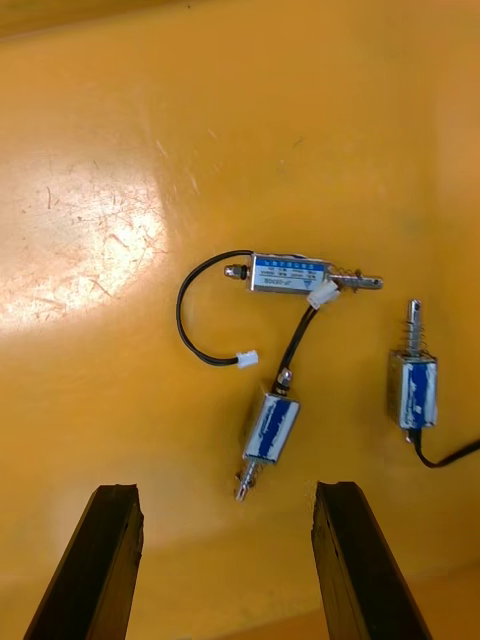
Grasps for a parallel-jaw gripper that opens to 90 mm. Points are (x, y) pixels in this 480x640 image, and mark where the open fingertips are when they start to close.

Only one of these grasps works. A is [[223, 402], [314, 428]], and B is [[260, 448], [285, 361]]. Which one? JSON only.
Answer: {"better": "A", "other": "too_narrow"}

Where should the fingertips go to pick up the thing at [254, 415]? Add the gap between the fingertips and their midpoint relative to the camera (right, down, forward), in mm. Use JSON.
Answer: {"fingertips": [[228, 390], [314, 419]], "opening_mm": 39, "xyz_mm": [18, 40, 166]}

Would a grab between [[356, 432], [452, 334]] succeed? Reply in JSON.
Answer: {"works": true}

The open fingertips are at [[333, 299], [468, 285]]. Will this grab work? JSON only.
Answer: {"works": false, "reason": "blocked"}

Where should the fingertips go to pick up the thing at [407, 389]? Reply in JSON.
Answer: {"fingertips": [[358, 405], [449, 380]]}

